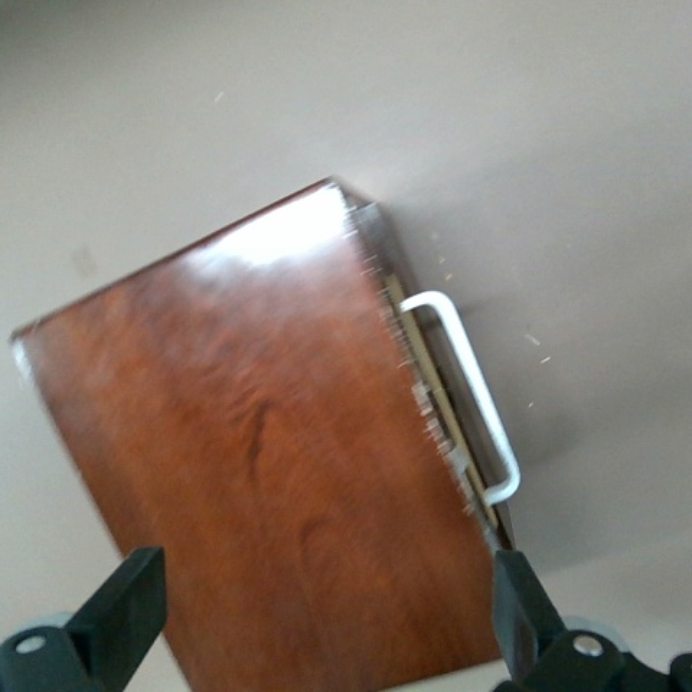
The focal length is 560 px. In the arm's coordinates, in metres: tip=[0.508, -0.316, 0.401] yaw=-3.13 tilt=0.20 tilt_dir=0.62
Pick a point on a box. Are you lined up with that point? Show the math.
Box: pixel (261, 475)
Where the gripper would land: (401, 387)
Error right in the picture ≈ -0.096 m
Error up in the picture ≈ -0.064 m
Picture right, in the arm's axes = (cos(yaw), sin(yaw)) = (cos(-3.13), sin(-3.13)) = (-1.000, -0.012)
Picture up, in the arm's axes = (-sin(yaw), cos(yaw)) = (0.012, -1.000)
Move = error right × picture right + error up × picture up = -0.096 × (-1.000, -0.012) + (-0.064) × (0.012, -1.000) = (0.095, 0.065) m
Goal = tip + move = (0.508, -0.316) + (0.095, 0.065) = (0.603, -0.251) m
Length of the move = √(0.095² + 0.065²) = 0.115 m
Lined up (within 0.02 m)? 0.115 ≥ 0.02, so no
